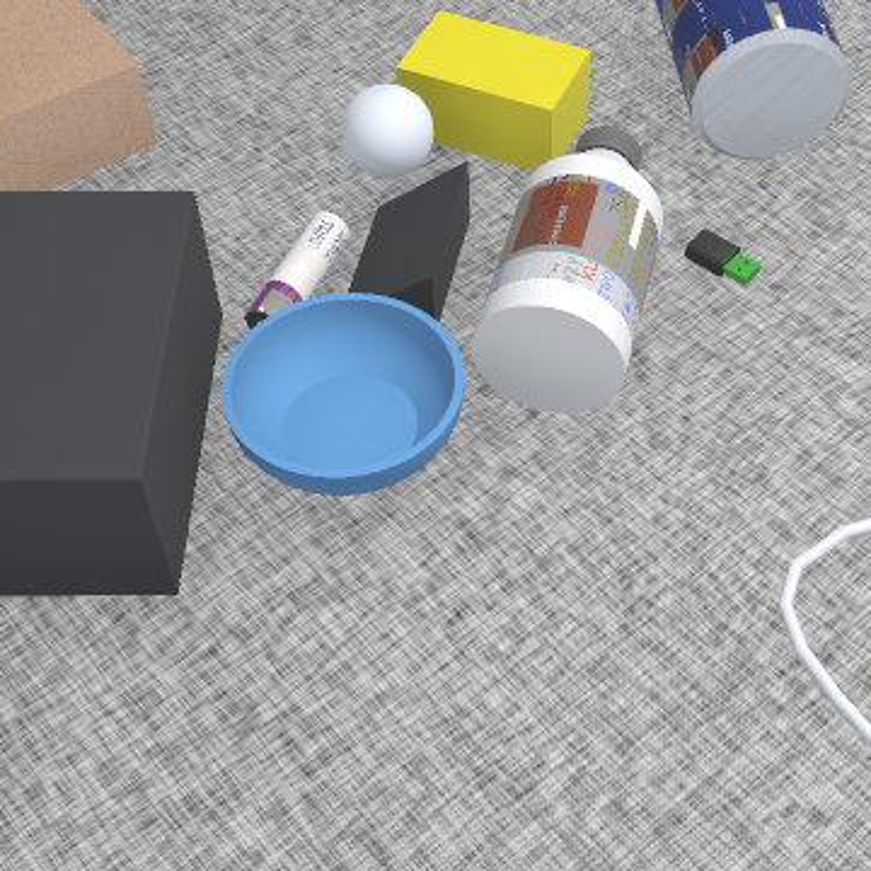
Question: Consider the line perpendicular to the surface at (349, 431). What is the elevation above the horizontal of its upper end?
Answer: ~90°

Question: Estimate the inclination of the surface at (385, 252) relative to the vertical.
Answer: ~51°

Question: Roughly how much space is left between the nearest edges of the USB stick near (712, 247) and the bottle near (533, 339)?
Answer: ~2 cm

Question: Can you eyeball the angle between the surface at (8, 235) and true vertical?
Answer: ~90°

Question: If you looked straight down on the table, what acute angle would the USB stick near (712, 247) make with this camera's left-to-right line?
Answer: ~42°

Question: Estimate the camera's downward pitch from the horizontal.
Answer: ~51°

